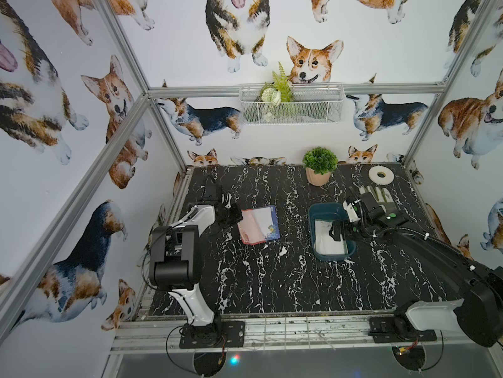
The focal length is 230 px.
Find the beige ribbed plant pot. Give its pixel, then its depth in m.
(314, 178), 1.099 m
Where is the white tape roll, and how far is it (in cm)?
(378, 175), 118.2 cm
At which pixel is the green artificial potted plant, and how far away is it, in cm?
(321, 160), 101.8 cm
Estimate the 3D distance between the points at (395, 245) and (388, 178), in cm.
68.2
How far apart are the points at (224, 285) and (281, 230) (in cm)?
30.4
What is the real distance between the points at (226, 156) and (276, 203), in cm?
38.4
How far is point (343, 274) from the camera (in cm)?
87.6
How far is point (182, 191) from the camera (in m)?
1.163
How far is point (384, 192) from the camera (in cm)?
110.1
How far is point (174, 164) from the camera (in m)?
1.209
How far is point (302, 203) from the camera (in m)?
1.090
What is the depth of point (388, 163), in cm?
127.4
